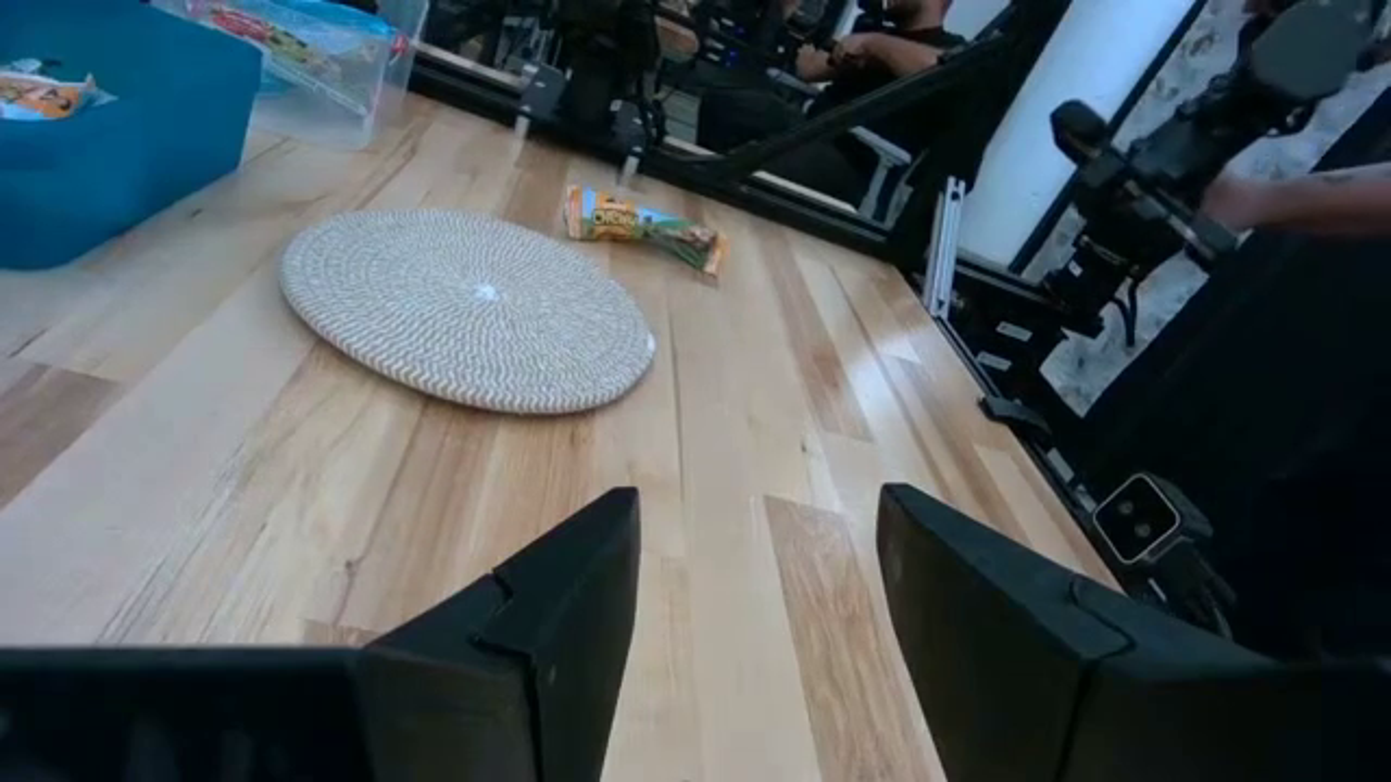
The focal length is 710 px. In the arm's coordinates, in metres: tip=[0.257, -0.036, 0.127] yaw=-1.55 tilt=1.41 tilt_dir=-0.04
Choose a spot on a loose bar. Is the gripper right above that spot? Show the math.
Loose bar: at (633, 222)
Going straight down, the gripper lands: below the image
Offset right in the image ≈ -0.032 m
Offset up in the image ≈ 0.435 m
Image right, in the arm's axes = (cos(yaw), sin(yaw)) = (cos(-1.55), sin(-1.55)) = (0.021, -1.000)
Image up, in the arm's axes = (-sin(yaw), cos(yaw)) = (1.000, 0.021)
Move = offset right × image right + offset up × image up = -0.032 × (0.021, -1.000) + 0.435 × (1.000, 0.021) = (0.434, 0.041) m
New position = tip + move = (0.257, -0.036) + (0.434, 0.041) = (0.691, 0.005) m
Distance to move = √(0.434² + 0.041²) = 0.436 m
Lined up (within 0.02 m)? 0.436 ≥ 0.02, so no
